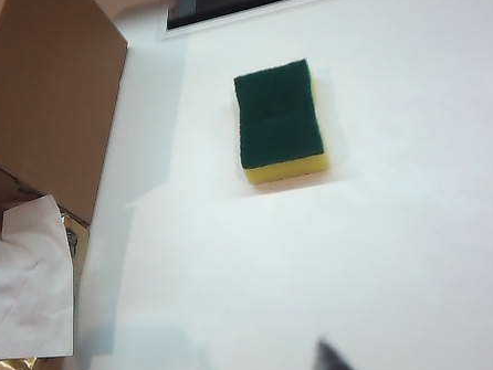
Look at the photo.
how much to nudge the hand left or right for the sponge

right by 3.3 inches

